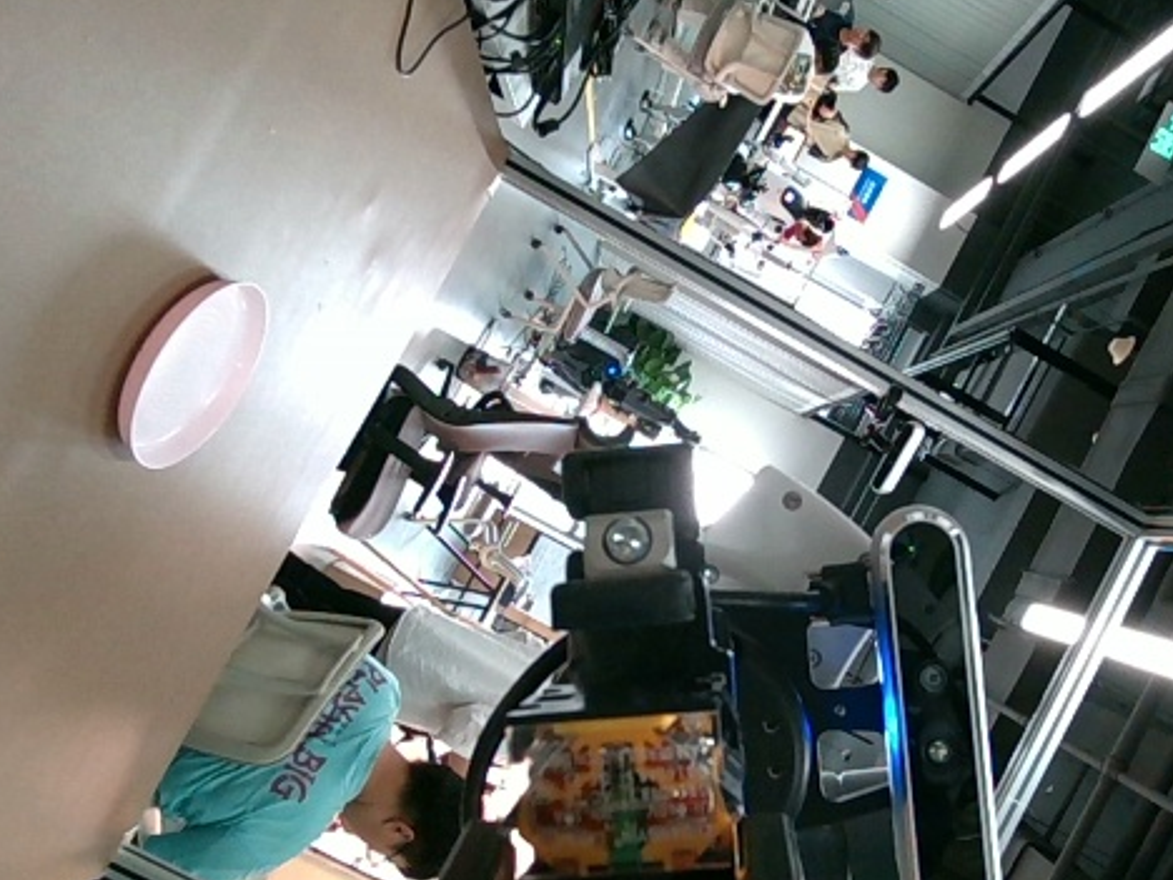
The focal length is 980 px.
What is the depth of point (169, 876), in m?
1.402
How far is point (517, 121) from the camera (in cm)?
136.6
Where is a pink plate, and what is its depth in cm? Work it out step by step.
Position in the image: (194, 364)
Edge pixels: (138, 460), (244, 283)
Apparent size = sqrt((244 - 138)^2 + (460 - 283)^2) = 206 px
Actual size: about 18.2 cm
Depth = focal length * actual size / apparent size = 980 * 18.2 / 206 = 86.6 cm
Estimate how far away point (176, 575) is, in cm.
111.5
